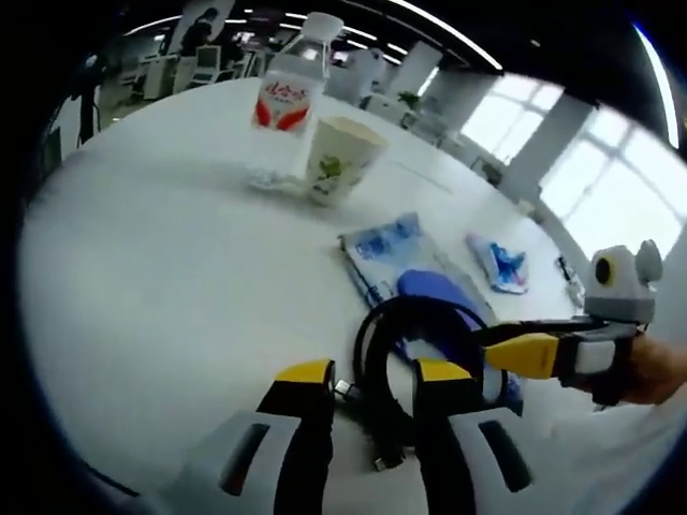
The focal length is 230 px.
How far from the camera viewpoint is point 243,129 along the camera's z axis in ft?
0.891

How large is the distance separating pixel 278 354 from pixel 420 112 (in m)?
3.499

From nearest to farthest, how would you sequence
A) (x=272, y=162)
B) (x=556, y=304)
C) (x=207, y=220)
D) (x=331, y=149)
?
(x=207, y=220), (x=331, y=149), (x=272, y=162), (x=556, y=304)

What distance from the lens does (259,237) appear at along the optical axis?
0.163 metres

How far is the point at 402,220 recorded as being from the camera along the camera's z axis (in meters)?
0.222

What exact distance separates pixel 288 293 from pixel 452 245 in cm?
24.1

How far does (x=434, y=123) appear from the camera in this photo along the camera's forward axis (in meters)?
2.629

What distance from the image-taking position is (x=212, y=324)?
4.18 inches

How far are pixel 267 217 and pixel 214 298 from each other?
0.293 feet

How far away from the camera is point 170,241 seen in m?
0.120

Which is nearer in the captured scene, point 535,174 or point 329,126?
point 329,126

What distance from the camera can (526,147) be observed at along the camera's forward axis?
2306 mm

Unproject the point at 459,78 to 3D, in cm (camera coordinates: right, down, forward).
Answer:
(231.1, -454.5, 382.8)

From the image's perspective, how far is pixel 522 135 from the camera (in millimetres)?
2370

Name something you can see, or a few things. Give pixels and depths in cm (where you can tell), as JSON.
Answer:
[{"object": "small blue packet", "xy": [498, 263], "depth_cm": 31.1}, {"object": "red label", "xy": [288, 96], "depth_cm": 13.6}, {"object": "coiled black cable", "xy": [378, 354]}, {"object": "white table", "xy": [160, 247]}, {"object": "paper cup", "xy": [340, 158], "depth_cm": 18.6}]

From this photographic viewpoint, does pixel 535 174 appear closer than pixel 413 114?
Yes

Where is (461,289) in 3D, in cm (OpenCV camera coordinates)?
(10.0, 2.6, 22.3)

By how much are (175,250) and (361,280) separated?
0.473 feet
